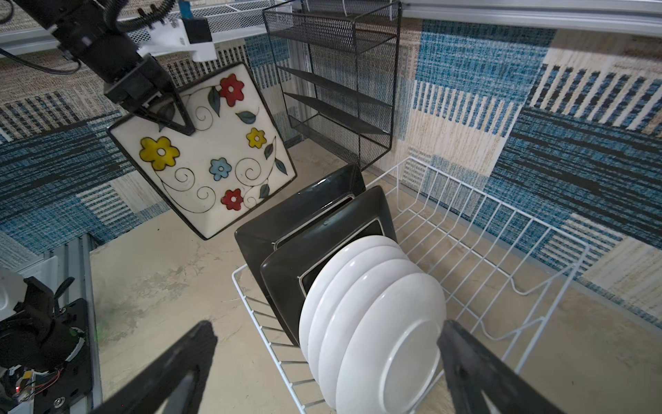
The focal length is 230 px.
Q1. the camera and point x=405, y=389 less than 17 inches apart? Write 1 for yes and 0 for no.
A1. 1

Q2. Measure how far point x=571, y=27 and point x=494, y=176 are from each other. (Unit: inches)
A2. roughly 10.1 inches

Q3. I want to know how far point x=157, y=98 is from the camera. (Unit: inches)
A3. roughly 12.2 inches

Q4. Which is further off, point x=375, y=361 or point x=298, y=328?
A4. point x=298, y=328

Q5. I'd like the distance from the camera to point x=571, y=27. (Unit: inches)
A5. roughly 11.2 inches

